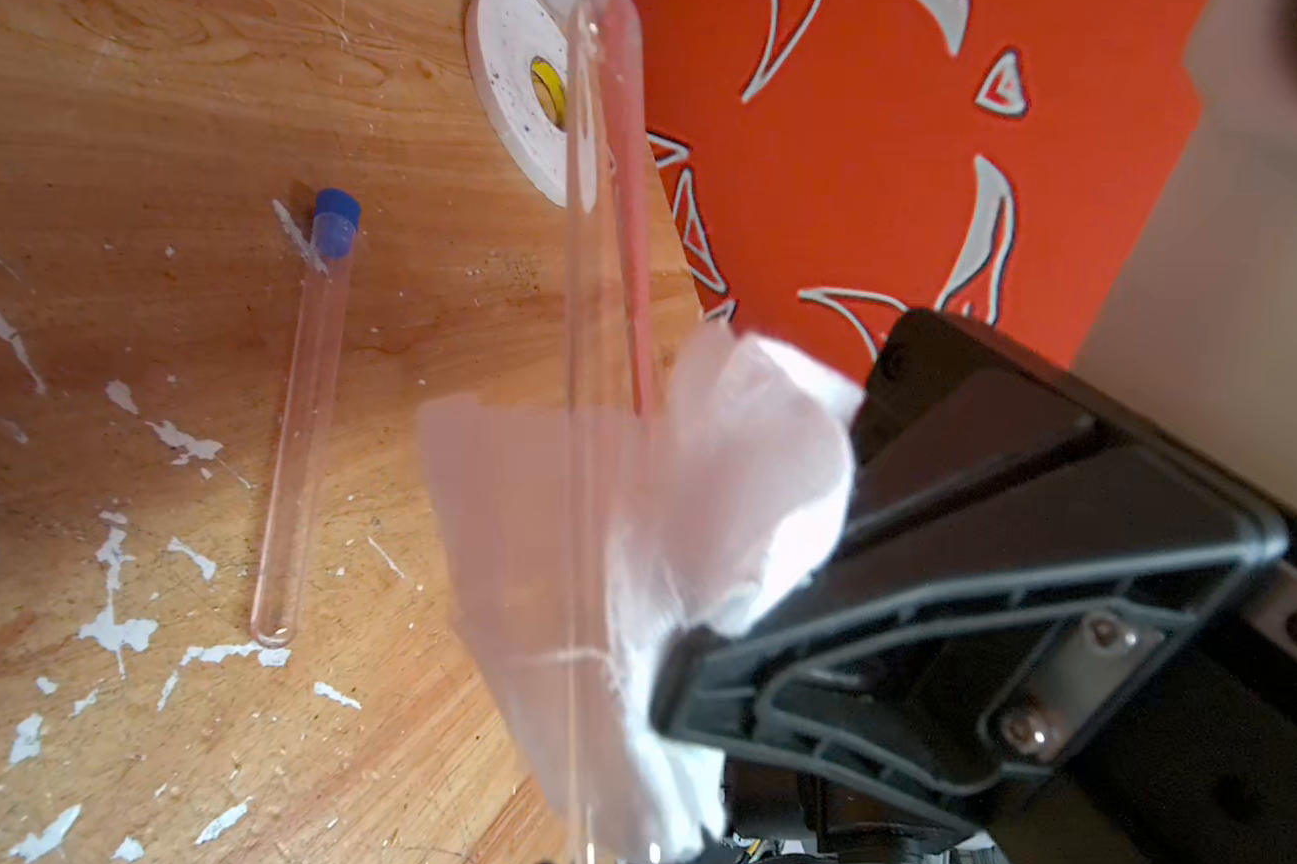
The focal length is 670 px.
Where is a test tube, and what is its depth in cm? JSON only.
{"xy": [337, 211], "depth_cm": 25.2}
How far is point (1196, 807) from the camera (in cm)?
10.6
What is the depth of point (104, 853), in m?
0.169
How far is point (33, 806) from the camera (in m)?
0.159
